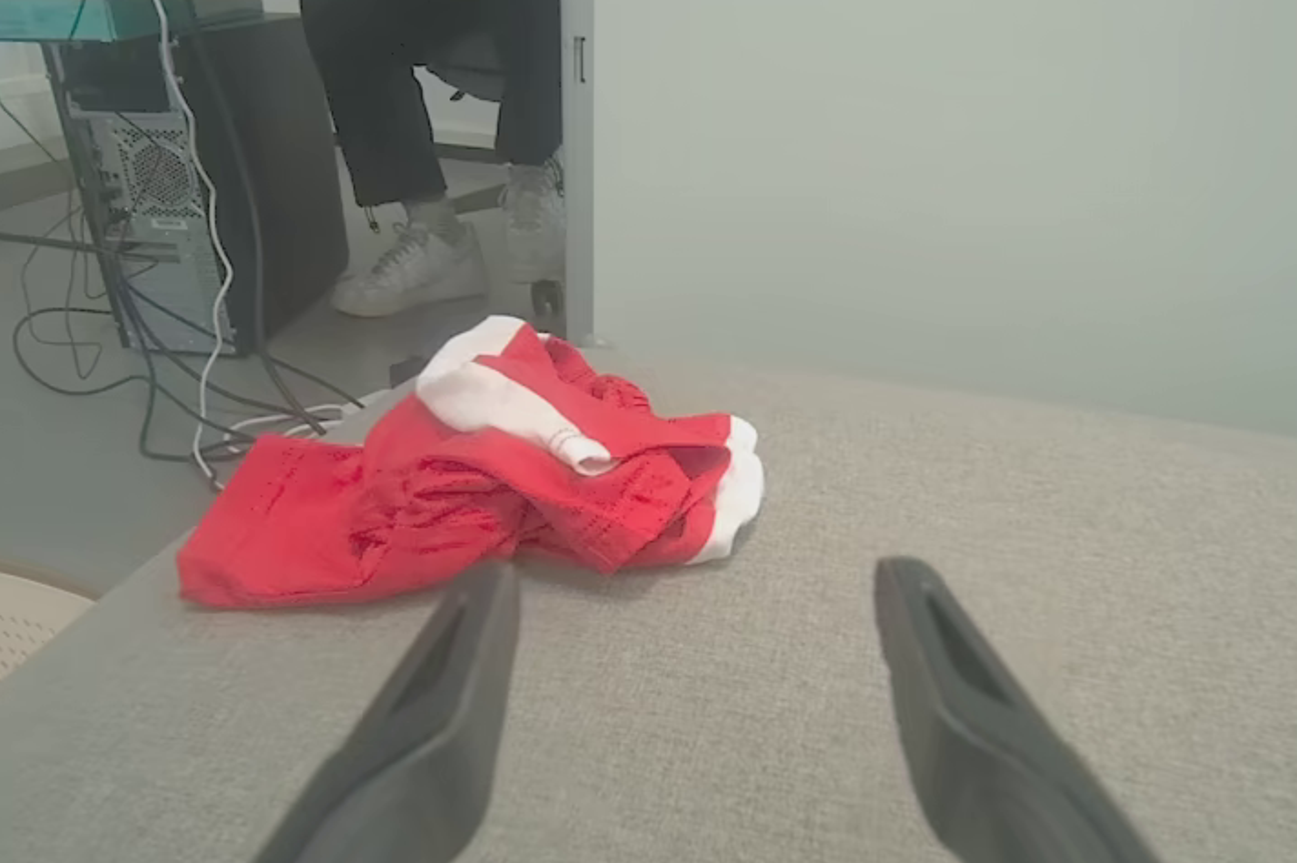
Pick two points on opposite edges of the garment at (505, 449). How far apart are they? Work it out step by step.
Physical span ≈ 20.1 cm
Opposite edges: (231, 481), (745, 422)
Span in the image = √((745 − 231)² + (481 − 422)²) = 517 px
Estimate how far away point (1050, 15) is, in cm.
63.9
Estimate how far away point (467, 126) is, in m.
1.83
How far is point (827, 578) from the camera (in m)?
0.33
